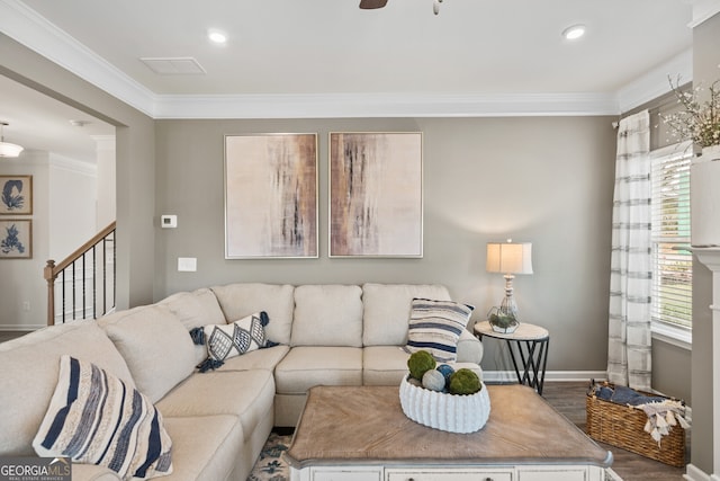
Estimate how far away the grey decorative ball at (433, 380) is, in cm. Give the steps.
Endpoints: (421, 380), (445, 380)
True size ≈ 11.3 cm
Size in pixels = 445 - 421 = 24 px
Focal length ≈ 350 px
Depth = focal length * true size / size in pixels = 350 * 11.3 / 24 = 164.8 cm
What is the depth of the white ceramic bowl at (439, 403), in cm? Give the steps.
Endpoints: (399, 402), (490, 410)
True size ≈ 40.5 cm
Size in pixels = sqrt((490 - 399)^2 + (410 - 402)^2) = 91 px
Depth = focal length * true size / size in pixels = 350 * 40.5 / 91 = 155.8 cm
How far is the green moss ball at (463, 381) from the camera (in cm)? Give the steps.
Endpoints: (447, 385), (482, 385)
True size ≈ 15.8 cm
Size in pixels = 482 - 447 = 35 px
Depth = focal length * true size / size in pixels = 350 * 15.8 / 35 = 158.0 cm
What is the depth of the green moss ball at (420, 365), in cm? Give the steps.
Endpoints: (420, 350), (420, 380)
True size ≈ 14.9 cm
Size in pixels = 380 - 350 = 30 px
Depth = focal length * true size / size in pixels = 350 * 14.9 / 30 = 173.8 cm
